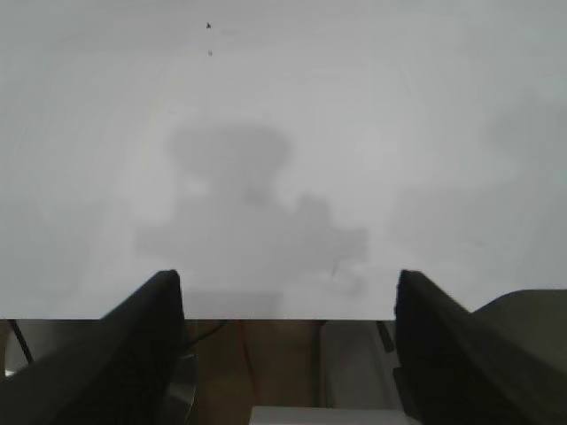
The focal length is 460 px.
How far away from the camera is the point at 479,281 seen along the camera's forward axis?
34.2 centimetres

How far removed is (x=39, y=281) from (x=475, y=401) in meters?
0.373

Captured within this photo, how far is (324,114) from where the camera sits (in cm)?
34.1

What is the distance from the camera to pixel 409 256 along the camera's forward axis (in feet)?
1.130

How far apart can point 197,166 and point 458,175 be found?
0.643ft

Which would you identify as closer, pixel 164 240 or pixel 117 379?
pixel 117 379

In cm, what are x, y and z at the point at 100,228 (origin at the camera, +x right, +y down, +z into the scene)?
(-15.0, 2.2, 36.5)

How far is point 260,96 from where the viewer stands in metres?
0.345

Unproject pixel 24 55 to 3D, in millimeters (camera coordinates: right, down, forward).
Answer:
(-206, -113, 359)

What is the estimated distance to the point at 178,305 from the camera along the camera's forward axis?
11.3 cm

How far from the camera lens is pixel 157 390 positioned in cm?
9.9

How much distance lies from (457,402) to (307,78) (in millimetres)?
282

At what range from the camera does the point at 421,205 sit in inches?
13.40

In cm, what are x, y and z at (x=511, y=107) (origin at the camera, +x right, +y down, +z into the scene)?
(15.9, -6.7, 32.9)

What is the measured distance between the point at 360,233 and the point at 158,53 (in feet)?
0.674

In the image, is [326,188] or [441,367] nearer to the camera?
[441,367]

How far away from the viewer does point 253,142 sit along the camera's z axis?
348mm

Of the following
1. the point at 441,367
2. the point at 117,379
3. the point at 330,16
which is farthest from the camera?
the point at 330,16

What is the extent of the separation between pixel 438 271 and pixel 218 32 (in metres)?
0.243

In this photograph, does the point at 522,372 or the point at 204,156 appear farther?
the point at 204,156

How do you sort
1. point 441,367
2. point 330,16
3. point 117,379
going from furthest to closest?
point 330,16, point 441,367, point 117,379

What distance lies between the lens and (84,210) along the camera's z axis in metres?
0.365

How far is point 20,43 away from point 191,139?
15.3 cm
